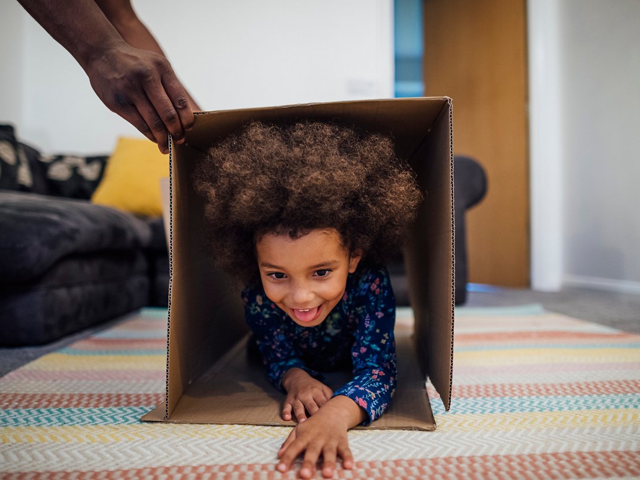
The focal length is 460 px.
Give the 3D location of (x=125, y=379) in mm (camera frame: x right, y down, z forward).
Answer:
(-410, 293, 967)

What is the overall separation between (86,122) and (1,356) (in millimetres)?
2220

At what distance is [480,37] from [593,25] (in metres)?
0.77

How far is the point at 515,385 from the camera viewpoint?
0.91 m

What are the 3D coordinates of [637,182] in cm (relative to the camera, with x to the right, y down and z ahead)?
(161, -29, 236)

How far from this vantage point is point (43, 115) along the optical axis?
3.00m

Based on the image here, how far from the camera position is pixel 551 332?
1.39 metres

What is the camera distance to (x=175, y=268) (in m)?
0.74

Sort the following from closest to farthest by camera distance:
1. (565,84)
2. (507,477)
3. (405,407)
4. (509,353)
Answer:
(507,477) < (405,407) < (509,353) < (565,84)

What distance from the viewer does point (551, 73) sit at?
9.58 ft

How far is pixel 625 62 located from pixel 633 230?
0.87 m

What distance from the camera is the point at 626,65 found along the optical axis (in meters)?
2.39

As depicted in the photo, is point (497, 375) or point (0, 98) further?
point (0, 98)

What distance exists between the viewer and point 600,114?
8.52 feet

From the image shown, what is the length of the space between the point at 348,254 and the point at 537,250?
2.54 meters

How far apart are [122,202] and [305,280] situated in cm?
177

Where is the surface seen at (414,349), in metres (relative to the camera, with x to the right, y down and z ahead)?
(0.24, 0.28, 1.19)

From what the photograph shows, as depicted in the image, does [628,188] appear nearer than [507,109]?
Yes

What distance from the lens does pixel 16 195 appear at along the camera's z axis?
167 cm

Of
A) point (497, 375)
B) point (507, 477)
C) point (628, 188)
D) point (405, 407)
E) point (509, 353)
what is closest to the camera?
point (507, 477)

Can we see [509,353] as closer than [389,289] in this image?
No

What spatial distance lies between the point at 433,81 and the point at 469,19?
48 centimetres

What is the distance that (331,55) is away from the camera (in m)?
3.21
